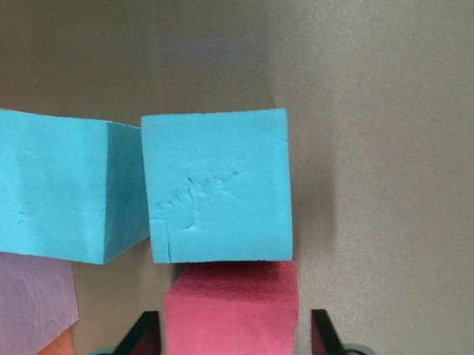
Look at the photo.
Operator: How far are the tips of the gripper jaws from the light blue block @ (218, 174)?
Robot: About 7.8 centimeters.
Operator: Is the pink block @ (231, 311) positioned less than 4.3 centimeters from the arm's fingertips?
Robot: Yes.
